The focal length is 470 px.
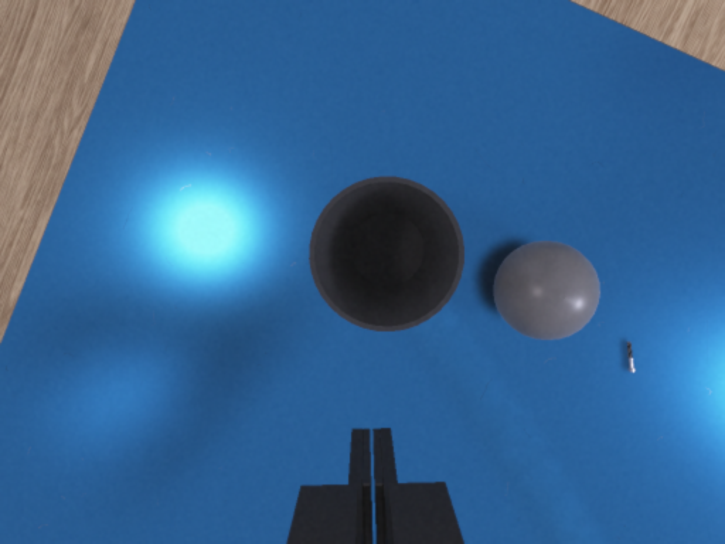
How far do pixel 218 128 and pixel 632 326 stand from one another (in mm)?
342

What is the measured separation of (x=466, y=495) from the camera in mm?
366

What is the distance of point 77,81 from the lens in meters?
1.037

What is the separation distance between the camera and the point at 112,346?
0.375 meters

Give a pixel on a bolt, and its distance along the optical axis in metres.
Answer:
(630, 357), 0.347 metres

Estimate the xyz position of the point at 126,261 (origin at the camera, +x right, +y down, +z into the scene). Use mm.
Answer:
(-184, -8, 368)

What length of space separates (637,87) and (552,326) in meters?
0.187

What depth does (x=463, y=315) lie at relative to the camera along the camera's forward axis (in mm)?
355

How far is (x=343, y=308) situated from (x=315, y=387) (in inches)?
4.83

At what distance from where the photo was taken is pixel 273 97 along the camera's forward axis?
1.152 feet

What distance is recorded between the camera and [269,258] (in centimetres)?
36.1

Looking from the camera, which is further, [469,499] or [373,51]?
[469,499]

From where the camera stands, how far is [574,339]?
0.352 meters

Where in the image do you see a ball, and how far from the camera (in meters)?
[547,291], 0.286 meters

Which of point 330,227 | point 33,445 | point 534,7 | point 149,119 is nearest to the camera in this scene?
point 330,227

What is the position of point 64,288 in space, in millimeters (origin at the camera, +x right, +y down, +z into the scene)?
(-236, 13, 373)

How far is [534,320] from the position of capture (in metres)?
0.294

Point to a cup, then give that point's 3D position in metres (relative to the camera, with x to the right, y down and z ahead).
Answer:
(387, 254), at (0.018, -0.013, 0.351)

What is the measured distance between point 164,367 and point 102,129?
0.190 m

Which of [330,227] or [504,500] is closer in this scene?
[330,227]
